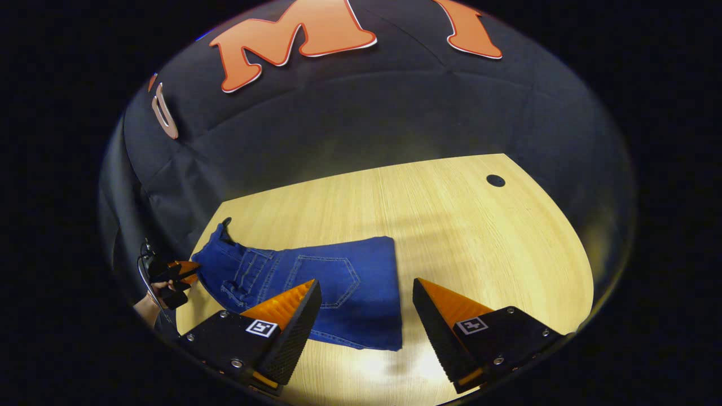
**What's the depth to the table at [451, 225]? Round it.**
The table at [451, 225] has a depth from the camera of 0.33 meters.

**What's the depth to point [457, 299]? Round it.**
Point [457, 299] has a depth from the camera of 0.10 meters.

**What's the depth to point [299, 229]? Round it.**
Point [299, 229] has a depth from the camera of 0.42 meters.

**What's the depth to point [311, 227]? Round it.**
Point [311, 227] has a depth from the camera of 0.42 meters.

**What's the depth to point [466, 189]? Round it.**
Point [466, 189] has a depth from the camera of 0.39 meters.

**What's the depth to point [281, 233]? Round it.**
Point [281, 233] has a depth from the camera of 0.43 meters.

